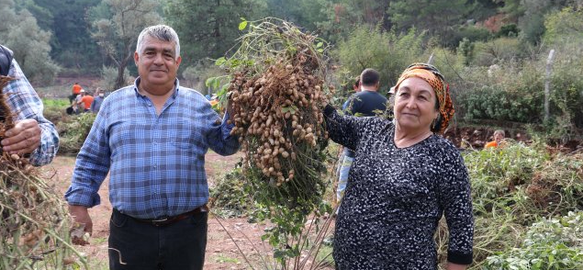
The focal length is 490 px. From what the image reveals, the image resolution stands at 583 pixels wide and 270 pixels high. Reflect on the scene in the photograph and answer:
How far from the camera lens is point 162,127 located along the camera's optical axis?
2.43 meters

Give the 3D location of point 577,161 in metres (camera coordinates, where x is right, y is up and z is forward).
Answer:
(2.68, -0.25, 4.59)

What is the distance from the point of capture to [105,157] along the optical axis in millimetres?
2551

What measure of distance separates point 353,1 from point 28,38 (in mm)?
21709

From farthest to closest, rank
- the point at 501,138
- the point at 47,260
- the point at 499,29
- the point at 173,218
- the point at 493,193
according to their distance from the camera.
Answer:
the point at 499,29 → the point at 501,138 → the point at 493,193 → the point at 173,218 → the point at 47,260

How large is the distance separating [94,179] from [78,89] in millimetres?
17439

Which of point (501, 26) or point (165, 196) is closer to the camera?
point (165, 196)

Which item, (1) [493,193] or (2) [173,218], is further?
(1) [493,193]

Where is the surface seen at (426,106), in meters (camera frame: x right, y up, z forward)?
(0.59, 0.13, 2.14)

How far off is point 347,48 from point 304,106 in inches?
530

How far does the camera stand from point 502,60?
13.0 m

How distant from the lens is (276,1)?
5083 cm

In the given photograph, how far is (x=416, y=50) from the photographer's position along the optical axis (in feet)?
49.9

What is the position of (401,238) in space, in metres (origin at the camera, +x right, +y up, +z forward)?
(0.47, -0.44, 2.10)

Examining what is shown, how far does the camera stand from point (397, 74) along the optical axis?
566 inches

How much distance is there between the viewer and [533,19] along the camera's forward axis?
2485 centimetres

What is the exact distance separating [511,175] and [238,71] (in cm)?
345

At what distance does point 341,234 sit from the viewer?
7.44 feet

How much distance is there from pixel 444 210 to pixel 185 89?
144 centimetres

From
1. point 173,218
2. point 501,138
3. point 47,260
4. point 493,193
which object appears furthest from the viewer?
point 501,138

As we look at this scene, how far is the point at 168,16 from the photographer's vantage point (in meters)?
30.1

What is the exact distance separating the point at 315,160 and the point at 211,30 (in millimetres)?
28424
